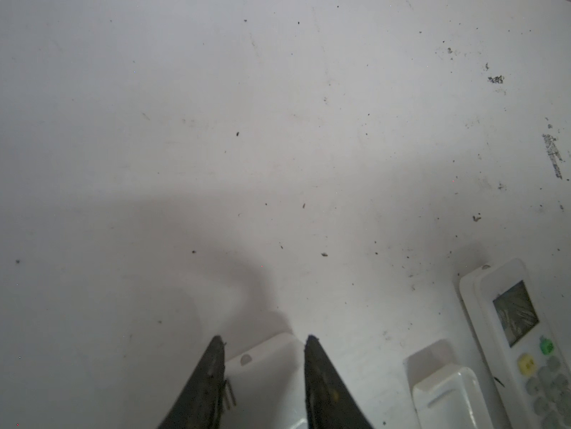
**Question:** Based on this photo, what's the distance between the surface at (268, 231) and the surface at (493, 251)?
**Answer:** 177 mm

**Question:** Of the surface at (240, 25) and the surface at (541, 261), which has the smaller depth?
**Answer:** The surface at (240, 25)

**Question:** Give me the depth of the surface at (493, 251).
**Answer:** 194 mm

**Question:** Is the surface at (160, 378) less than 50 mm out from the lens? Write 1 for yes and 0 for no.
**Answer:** 0

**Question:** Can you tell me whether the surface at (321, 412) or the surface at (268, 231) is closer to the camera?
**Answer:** The surface at (321, 412)

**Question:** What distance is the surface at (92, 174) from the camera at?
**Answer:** 98 mm

